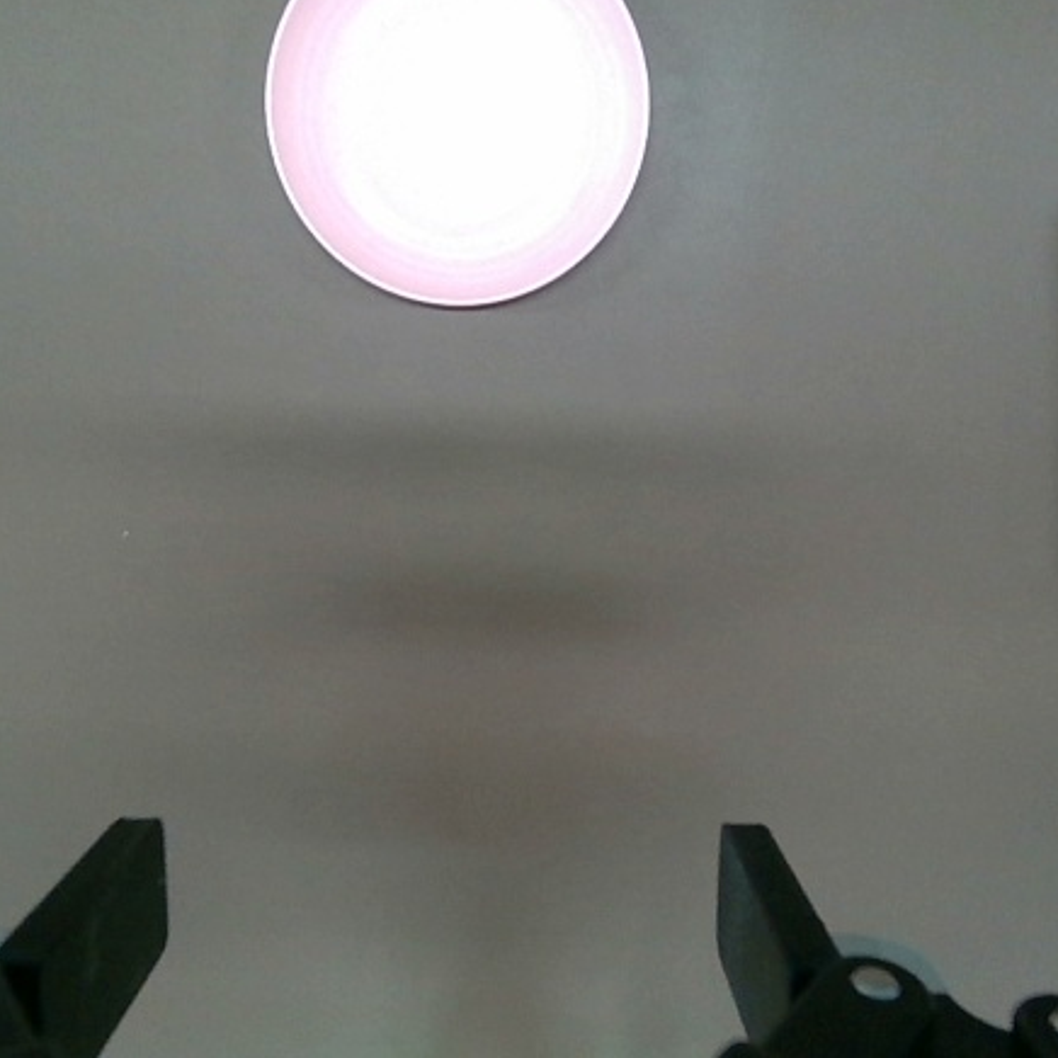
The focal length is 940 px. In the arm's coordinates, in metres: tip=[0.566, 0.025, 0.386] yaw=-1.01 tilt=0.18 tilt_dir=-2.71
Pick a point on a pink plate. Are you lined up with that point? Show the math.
Pink plate: at (457, 103)
Spot straight below the gripper: (501, 415)
Error right in the image ~ -0.020 m
Error up in the image ~ 0.169 m
Image right, in the arm's axes = (cos(yaw), sin(yaw)) = (cos(-1.01), sin(-1.01)) = (0.532, -0.847)
Image up, in the arm's axes = (-sin(yaw), cos(yaw)) = (0.847, 0.532)
Move = error right * image right + error up * image up = -0.020 * (0.532, -0.847) + 0.169 * (0.847, 0.532) = (0.133, 0.107) m
Goal = tip + move = (0.566, 0.025) + (0.133, 0.107) = (0.699, 0.132) m
Length of the move = sqrt(0.133**2 + 0.107**2) = 0.171 m
Lined up (within 0.02 m)? 0.171 >= 0.02, so no
